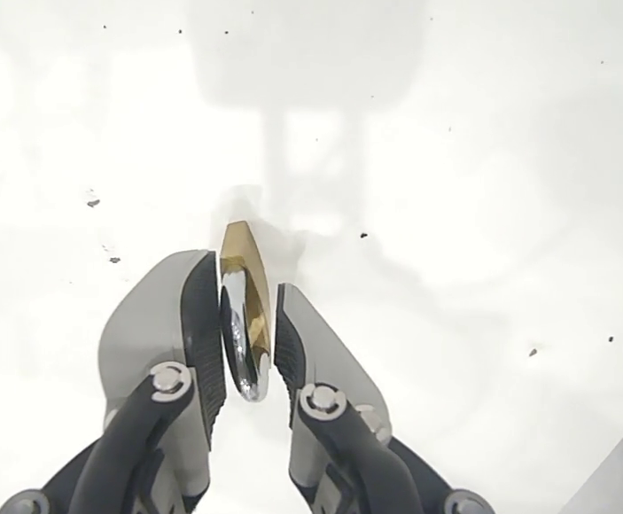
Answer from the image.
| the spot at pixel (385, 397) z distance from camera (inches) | 7.8 |
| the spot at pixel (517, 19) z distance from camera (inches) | 5.5 |
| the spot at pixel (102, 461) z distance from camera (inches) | 2.6 |
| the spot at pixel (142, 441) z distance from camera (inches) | 2.7 |
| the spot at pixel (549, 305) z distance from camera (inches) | 7.2 |
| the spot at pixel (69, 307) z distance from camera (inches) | 6.7 |
